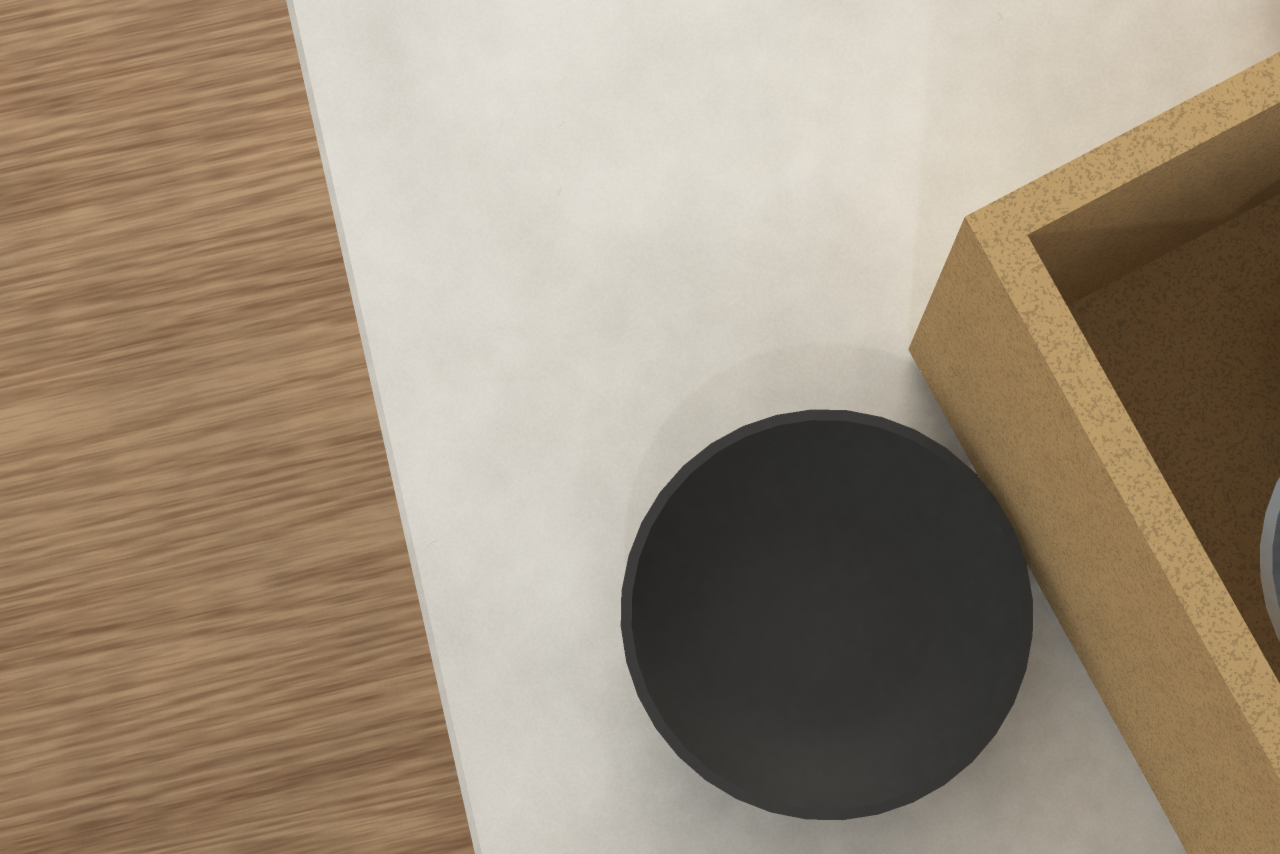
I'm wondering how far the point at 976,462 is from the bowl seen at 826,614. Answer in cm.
around 6.0 cm
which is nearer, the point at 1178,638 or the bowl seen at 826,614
the point at 1178,638
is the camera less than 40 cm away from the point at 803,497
no
